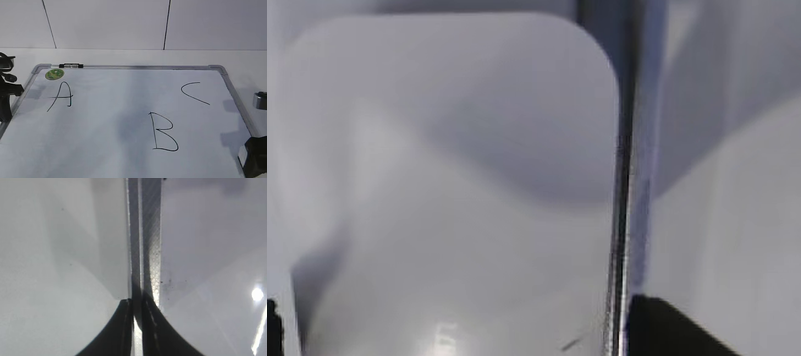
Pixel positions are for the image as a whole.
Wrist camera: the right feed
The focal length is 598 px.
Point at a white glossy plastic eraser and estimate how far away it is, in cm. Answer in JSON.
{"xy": [448, 270], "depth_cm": 11.1}
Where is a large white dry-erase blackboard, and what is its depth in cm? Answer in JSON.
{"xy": [627, 184], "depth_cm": 13.1}
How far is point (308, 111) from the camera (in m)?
0.11
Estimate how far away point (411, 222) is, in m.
0.11
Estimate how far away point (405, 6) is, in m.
0.13
